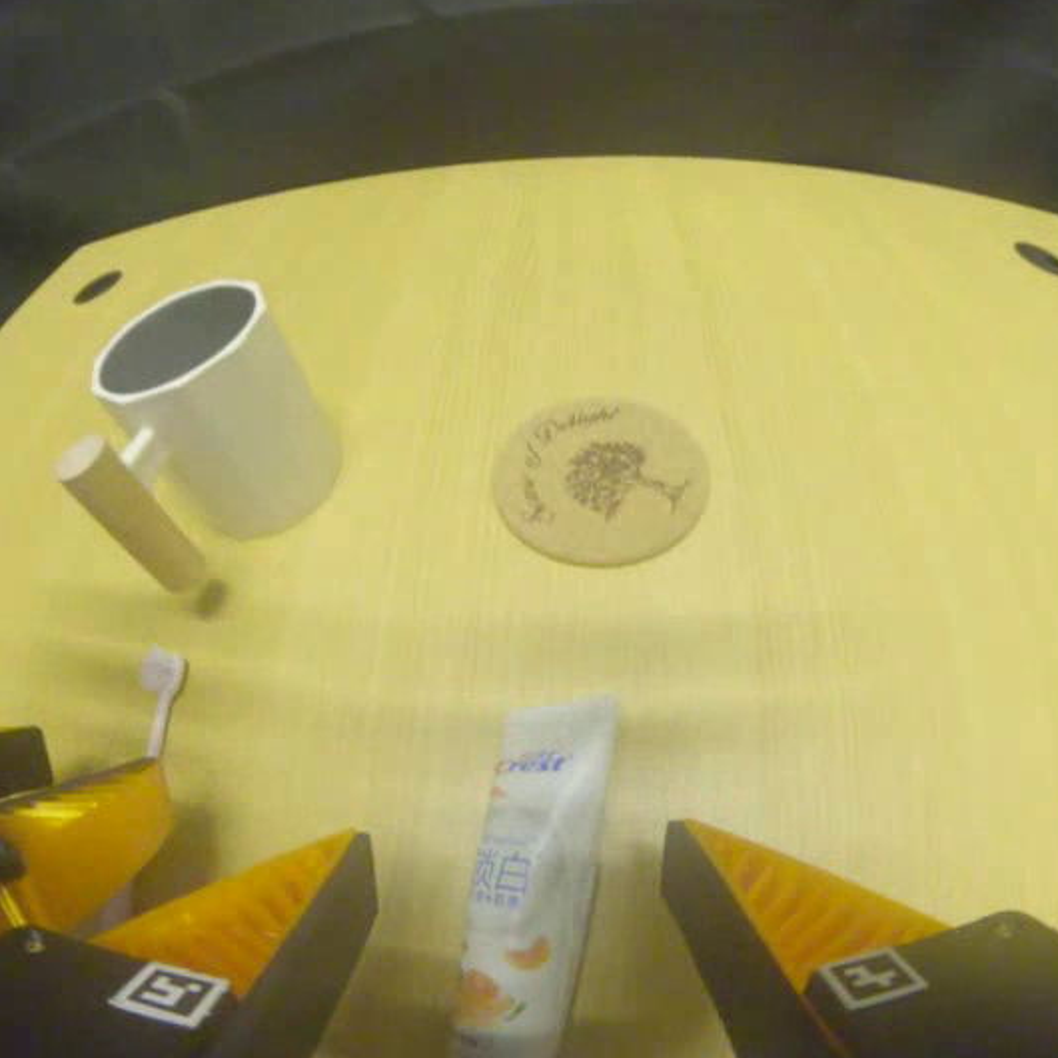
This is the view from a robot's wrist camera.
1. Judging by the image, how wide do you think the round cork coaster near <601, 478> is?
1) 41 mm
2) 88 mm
2)
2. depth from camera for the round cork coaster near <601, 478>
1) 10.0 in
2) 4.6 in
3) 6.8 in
1)
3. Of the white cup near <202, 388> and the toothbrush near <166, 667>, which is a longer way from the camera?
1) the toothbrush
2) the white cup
1)
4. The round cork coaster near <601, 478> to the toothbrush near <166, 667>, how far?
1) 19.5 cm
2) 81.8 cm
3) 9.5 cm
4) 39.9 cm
1)
